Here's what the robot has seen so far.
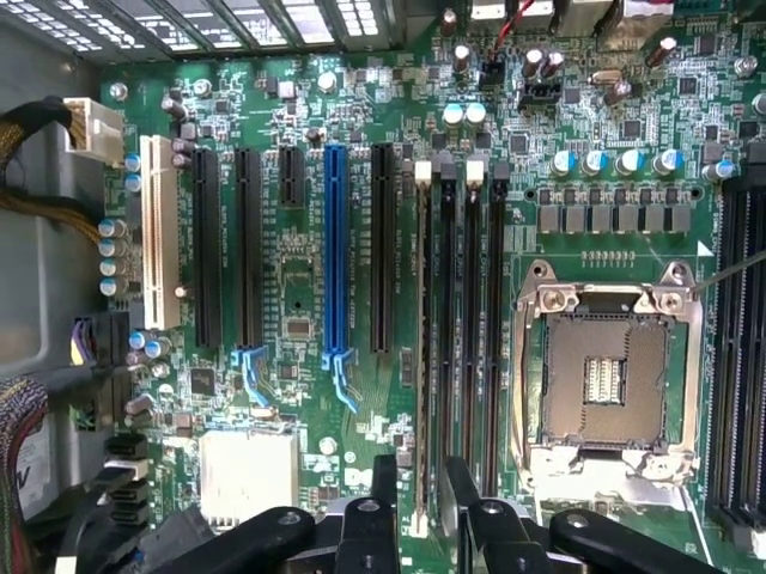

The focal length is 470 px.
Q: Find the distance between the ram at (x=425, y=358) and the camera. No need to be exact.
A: 8 inches
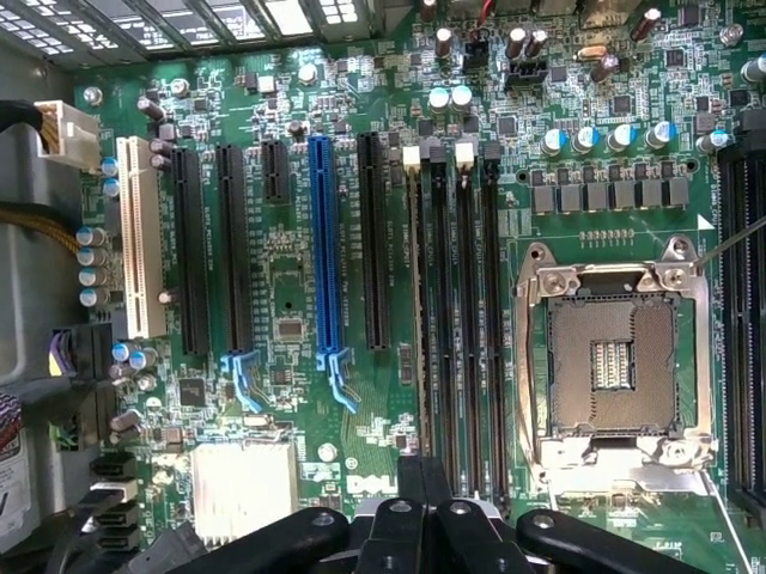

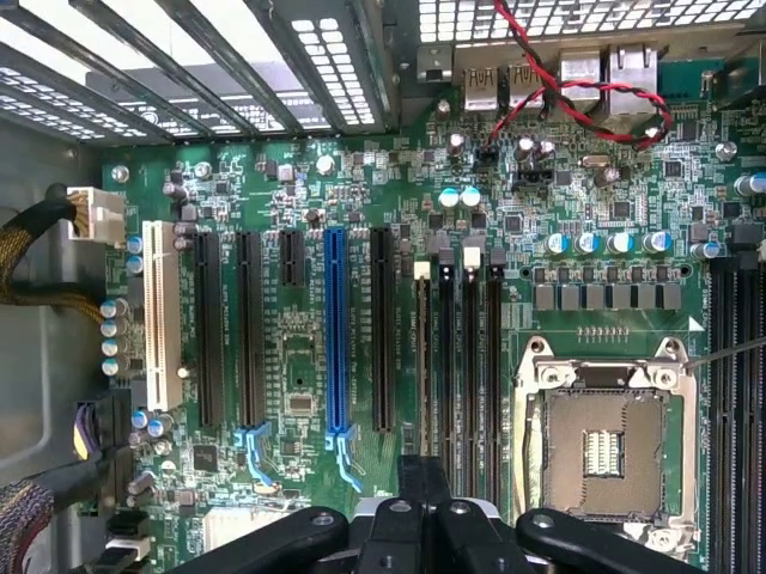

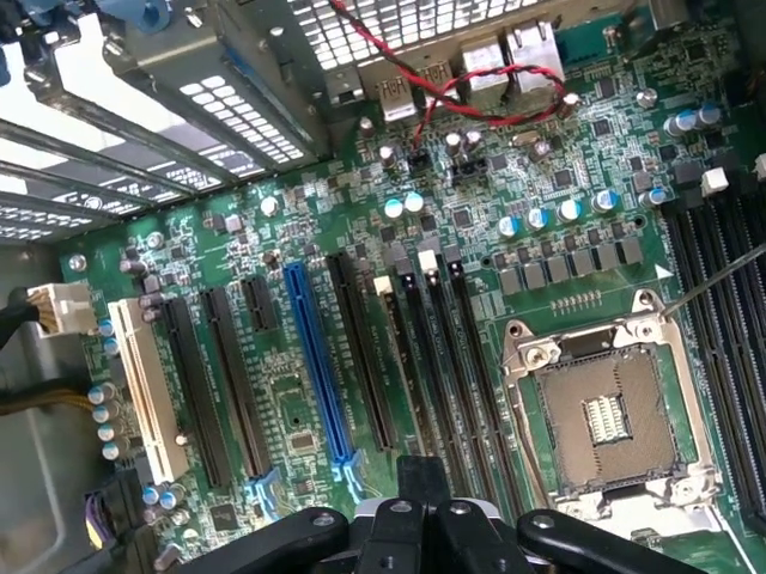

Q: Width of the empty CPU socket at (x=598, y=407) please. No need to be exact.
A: 2 inches
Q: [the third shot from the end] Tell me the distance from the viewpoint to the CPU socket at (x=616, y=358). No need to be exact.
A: 8 inches
